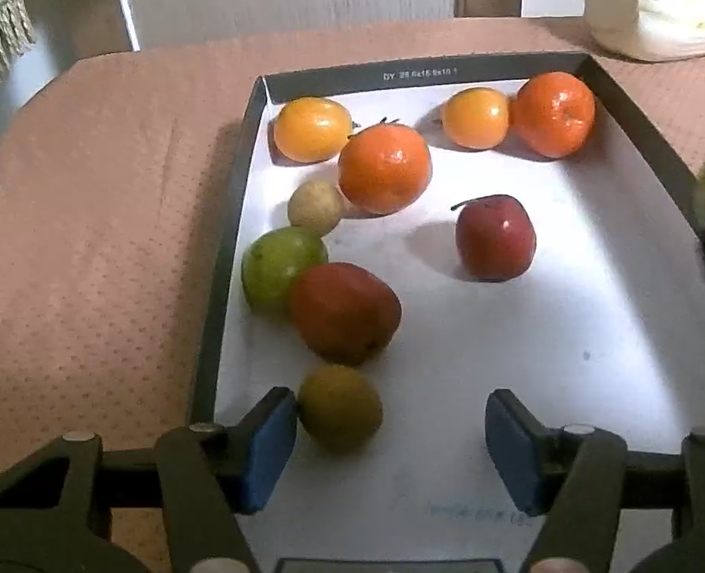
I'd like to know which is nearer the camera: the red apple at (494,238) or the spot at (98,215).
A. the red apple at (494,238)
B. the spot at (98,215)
A. the red apple at (494,238)

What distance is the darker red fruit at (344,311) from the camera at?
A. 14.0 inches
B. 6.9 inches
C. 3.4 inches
B. 6.9 inches

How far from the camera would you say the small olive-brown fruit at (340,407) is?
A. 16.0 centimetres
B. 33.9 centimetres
A. 16.0 centimetres

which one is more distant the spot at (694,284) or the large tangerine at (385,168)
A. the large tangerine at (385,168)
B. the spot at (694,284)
A. the large tangerine at (385,168)

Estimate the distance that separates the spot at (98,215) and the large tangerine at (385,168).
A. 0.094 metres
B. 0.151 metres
B. 0.151 metres

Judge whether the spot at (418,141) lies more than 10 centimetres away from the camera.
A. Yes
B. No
A. Yes

